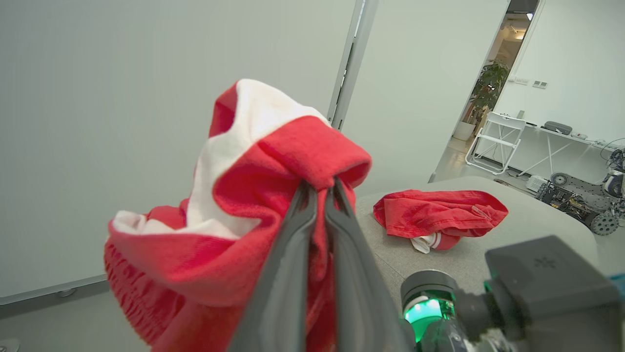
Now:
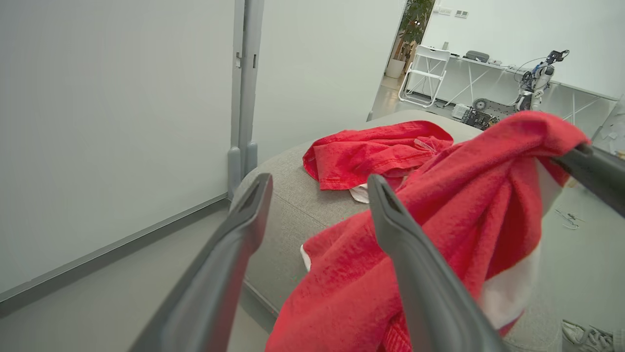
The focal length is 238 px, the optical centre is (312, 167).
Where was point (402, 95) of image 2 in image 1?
[469, 158]
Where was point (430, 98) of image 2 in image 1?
[502, 165]
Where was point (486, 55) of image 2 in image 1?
[568, 128]
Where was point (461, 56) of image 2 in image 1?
[538, 126]
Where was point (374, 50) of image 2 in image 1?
[442, 118]
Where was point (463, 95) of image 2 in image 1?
[541, 166]
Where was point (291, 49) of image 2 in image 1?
[369, 116]
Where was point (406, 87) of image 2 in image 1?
[474, 151]
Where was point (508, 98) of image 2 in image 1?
[593, 176]
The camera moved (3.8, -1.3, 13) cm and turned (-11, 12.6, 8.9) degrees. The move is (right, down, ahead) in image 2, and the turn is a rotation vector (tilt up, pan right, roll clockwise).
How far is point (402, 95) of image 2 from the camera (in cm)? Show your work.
Same point in image 1: (469, 158)
Lens distortion: small
Without the rotation = (469, 158) rotated by (11, -12.6, -8.9) degrees = (400, 96)
Parallax in x = 400 - 402 = -2 px, too small to triangulate
Estimated depth ≈ 368.0 cm
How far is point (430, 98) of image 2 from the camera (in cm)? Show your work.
Same point in image 1: (502, 165)
Lens distortion: small
Without the rotation = (502, 165) rotated by (11, -12.6, -8.9) degrees = (427, 99)
Parallax in x = 427 - 430 = -3 px, too small to triangulate
Estimated depth ≈ 348.1 cm
